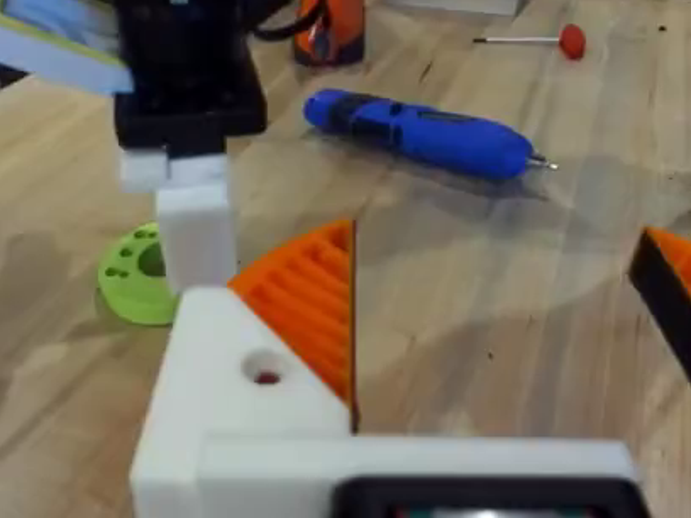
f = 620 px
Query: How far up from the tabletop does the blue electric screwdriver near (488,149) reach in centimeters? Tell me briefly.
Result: It's 4.2 cm tall.
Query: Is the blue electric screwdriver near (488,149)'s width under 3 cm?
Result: no
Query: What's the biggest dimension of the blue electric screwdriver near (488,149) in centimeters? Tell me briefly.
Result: Probably 22.1 cm.
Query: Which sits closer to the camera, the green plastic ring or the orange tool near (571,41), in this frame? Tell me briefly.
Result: Looks like the green plastic ring.
